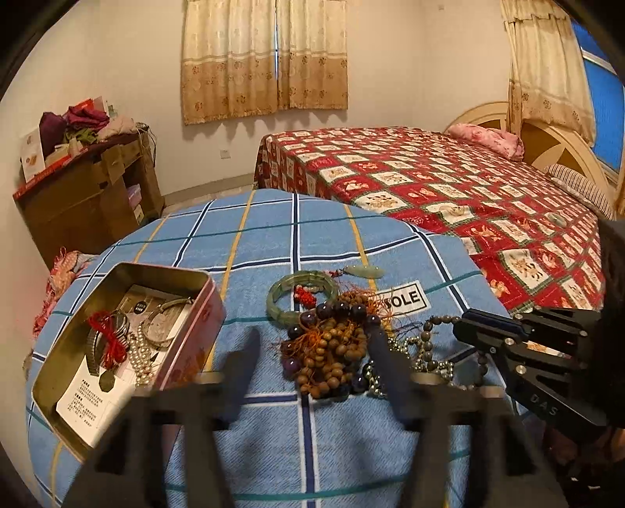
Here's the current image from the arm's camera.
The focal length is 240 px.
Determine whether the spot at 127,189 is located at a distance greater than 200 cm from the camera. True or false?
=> false
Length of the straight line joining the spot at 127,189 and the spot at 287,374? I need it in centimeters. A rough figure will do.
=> The distance is about 170 cm.
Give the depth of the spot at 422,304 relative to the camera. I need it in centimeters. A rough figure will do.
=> About 21 cm.
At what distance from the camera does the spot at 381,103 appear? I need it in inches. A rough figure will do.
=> 79 in.
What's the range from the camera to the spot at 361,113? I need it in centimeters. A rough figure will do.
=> The camera is 203 cm from the spot at 361,113.
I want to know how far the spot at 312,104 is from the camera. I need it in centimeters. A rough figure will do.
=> Roughly 179 cm.
